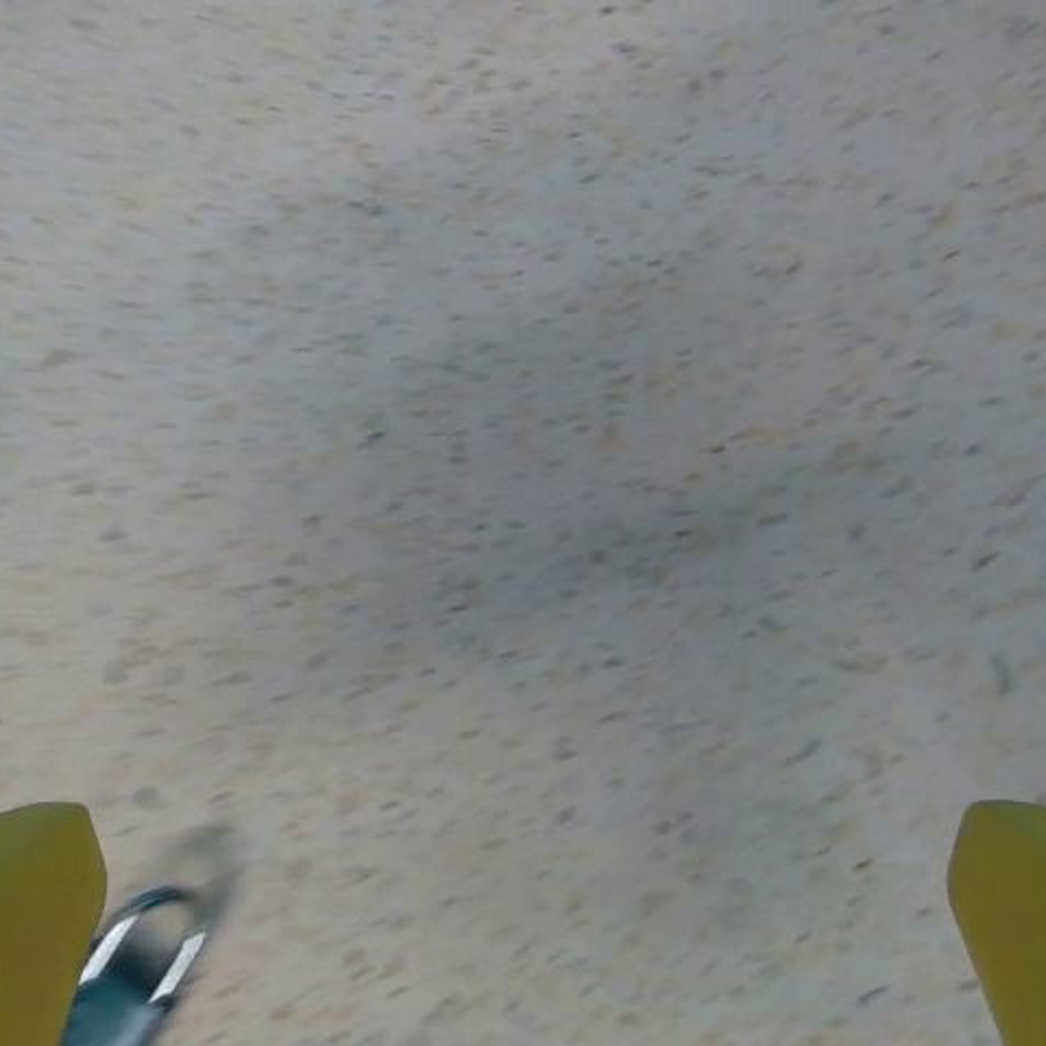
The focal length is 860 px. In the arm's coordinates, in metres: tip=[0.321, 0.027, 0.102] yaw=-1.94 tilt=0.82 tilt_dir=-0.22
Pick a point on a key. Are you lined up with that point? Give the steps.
Key: pixel (138, 970)
Going straight down, the gripper lands at: (593, 846)
Error right in the picture ~ -0.101 m
Error up in the picture ~ -0.026 m
Picture right, in the arm's axes = (cos(yaw), sin(yaw)) = (cos(-1.94), sin(-1.94)) = (-0.361, -0.933)
Picture up, in the arm's axes = (-sin(yaw), cos(yaw)) = (0.933, -0.361)
Move = error right * picture right + error up * picture up = -0.101 * (-0.361, -0.933) + (-0.026) * (0.933, -0.361) = (0.012, 0.104) m
Target = tip + move = (0.321, 0.027) + (0.012, 0.104) = (0.333, 0.131) m
Distance to move = sqrt(0.012**2 + 0.104**2) = 0.105 m
Lined up (within 0.02 m)? 0.105 >= 0.02, so no
